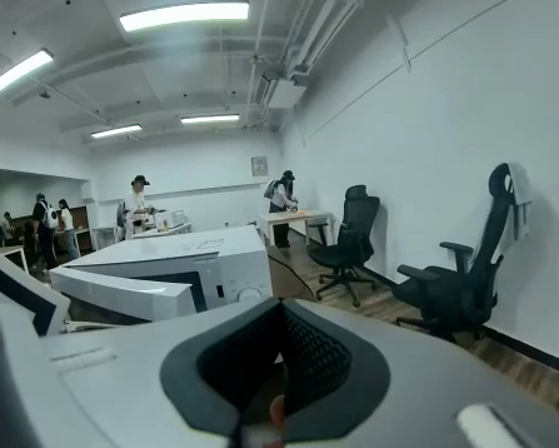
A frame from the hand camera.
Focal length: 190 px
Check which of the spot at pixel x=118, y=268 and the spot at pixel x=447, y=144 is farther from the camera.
The spot at pixel x=447, y=144
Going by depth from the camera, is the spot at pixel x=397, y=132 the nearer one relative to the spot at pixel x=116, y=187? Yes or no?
Yes
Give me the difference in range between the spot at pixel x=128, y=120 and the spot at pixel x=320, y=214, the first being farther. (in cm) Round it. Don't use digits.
Forty-nine centimetres
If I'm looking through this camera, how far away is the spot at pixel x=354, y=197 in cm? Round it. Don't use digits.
Two hundred one centimetres
